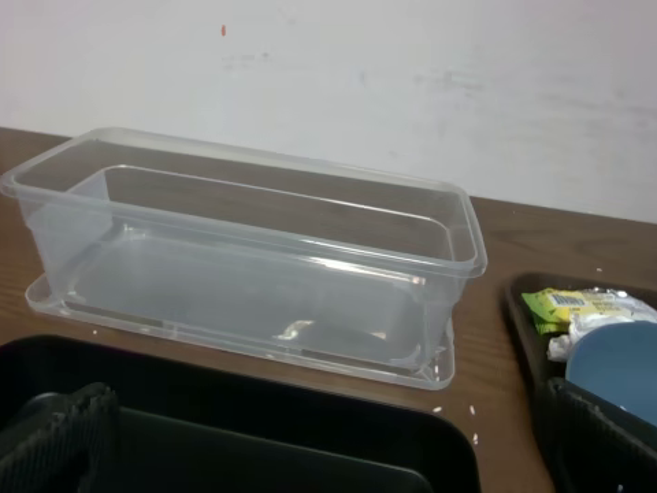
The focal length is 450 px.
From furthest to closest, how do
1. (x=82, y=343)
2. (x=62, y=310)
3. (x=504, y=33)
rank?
(x=504, y=33)
(x=62, y=310)
(x=82, y=343)

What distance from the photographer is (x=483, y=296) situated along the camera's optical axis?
0.419 meters

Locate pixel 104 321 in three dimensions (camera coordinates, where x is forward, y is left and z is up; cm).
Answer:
(32.9, 16.7, -5.6)

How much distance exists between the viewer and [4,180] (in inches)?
11.15

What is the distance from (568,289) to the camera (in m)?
0.429

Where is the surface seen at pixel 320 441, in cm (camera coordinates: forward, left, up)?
(25.9, 0.4, -11.4)

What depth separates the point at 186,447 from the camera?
25.4 centimetres

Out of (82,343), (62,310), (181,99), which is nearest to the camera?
(82,343)

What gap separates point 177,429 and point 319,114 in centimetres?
42.5

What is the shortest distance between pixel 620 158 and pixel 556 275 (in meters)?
0.240

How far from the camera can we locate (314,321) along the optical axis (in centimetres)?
31.4

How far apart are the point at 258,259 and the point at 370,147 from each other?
0.347 m

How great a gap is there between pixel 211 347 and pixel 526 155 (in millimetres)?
468

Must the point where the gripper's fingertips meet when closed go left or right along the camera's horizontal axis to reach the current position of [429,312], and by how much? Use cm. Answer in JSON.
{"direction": "right", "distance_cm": 6.8}

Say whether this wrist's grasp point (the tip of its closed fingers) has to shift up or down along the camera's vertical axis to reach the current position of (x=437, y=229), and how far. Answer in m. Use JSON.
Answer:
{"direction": "up", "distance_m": 0.048}

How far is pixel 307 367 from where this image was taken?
1.040ft

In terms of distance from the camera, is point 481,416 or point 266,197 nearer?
point 481,416

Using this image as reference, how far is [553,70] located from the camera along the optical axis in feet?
1.722

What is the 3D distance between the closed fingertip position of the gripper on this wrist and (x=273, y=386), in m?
0.162

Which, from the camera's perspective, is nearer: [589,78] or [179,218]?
[179,218]

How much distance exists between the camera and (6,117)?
2.045ft

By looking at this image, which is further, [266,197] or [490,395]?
[266,197]

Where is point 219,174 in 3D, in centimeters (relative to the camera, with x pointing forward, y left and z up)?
(39.0, 9.6, 6.3)

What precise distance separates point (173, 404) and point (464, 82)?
1.569 feet

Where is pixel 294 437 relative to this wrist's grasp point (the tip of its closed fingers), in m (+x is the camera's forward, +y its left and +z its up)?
(0.165, 0.018, -0.078)

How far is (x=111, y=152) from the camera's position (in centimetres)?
37.8

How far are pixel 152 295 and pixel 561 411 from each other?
29.6cm
